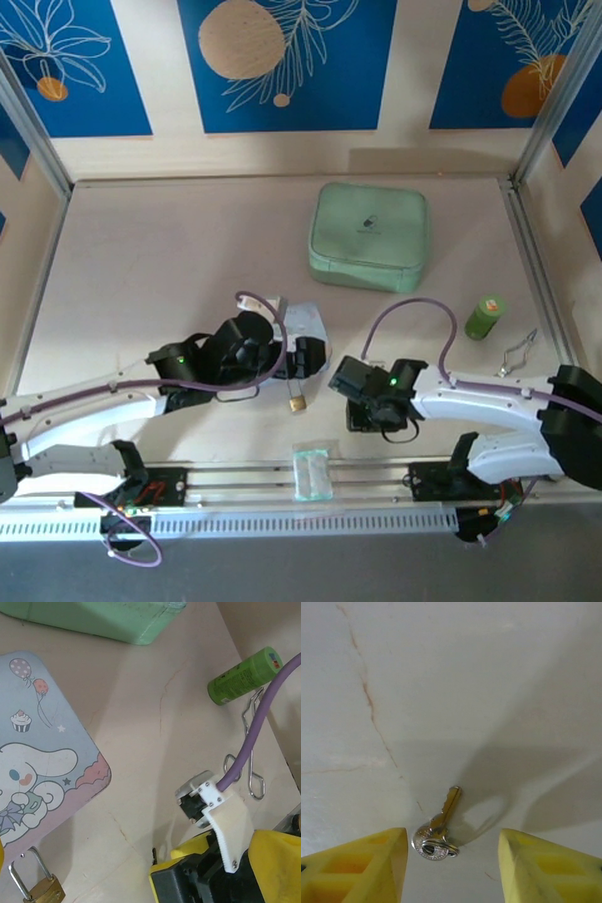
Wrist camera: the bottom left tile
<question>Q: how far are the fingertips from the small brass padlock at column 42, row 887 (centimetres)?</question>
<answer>The small brass padlock at column 42, row 887 is 15.4 centimetres away.</answer>
